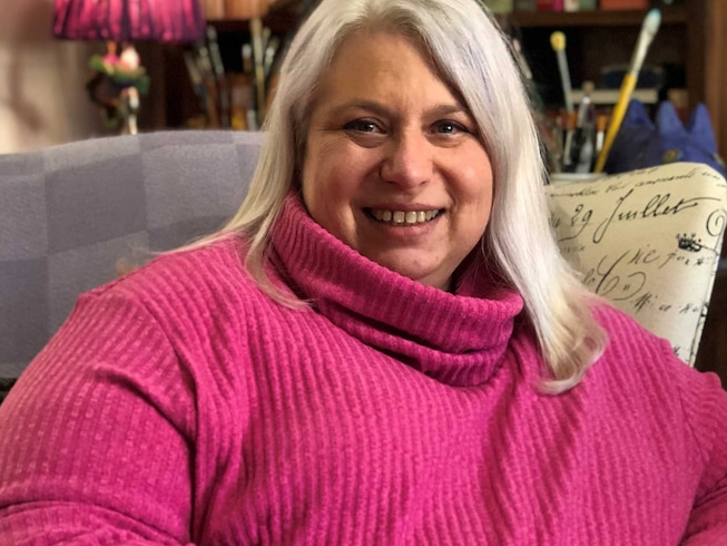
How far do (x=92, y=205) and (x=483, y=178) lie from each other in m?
0.50

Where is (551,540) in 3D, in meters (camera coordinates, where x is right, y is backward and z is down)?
(0.17, -0.91, 0.25)

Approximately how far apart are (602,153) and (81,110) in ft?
3.56

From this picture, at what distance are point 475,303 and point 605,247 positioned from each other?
1.02 feet

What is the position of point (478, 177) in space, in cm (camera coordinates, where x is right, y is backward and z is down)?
(12, -101, -10)

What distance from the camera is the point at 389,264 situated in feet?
3.23

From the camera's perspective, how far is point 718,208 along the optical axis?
1.13m

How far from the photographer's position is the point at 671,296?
114cm

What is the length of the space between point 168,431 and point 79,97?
4.67ft

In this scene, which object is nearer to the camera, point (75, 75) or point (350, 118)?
point (350, 118)

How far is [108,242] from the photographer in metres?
1.21

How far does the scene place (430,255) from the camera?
993 millimetres

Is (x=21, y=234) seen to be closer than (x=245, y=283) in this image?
No

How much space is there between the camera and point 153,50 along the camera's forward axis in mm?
2223

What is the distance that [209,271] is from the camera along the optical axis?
925mm

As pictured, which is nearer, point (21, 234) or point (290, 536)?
point (290, 536)

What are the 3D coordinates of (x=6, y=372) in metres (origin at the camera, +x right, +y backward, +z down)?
(-0.41, -1.16, 0.11)

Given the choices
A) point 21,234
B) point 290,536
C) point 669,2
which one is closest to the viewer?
point 290,536

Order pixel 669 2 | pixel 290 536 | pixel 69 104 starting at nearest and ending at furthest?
pixel 290 536, pixel 669 2, pixel 69 104

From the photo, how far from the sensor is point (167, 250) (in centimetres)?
120

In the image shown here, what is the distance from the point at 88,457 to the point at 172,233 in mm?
471

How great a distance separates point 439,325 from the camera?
0.95m

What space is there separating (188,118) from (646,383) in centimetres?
151
